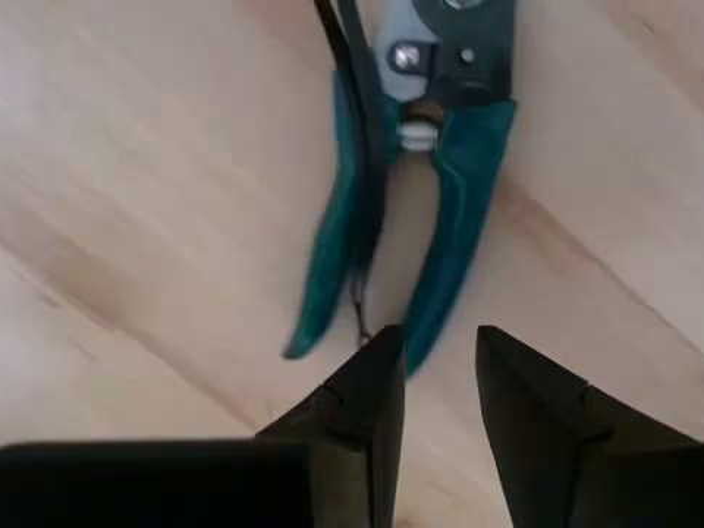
I need to point straight at the pruning shears located at (464, 195). How much left/right, how much up/down? Reply in plain English.
Answer:
Shift 8 millimetres right and 29 millimetres up.
depth of the pruning shears located at (464, 195)
Reply in plain English.
Answer:
135 millimetres from the camera.
